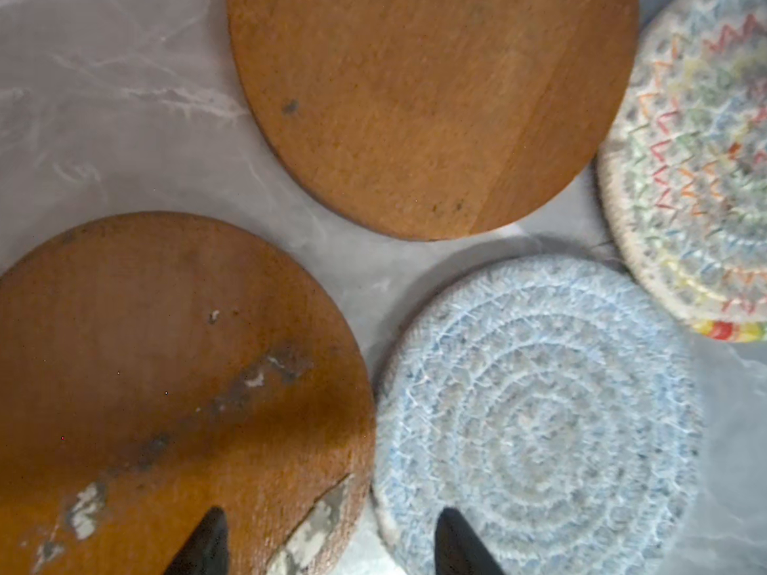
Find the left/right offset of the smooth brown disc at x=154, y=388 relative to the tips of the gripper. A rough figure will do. Maybe 2 inches left.
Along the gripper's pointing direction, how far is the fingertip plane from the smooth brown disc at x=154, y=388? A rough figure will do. Around 1 inch to go.
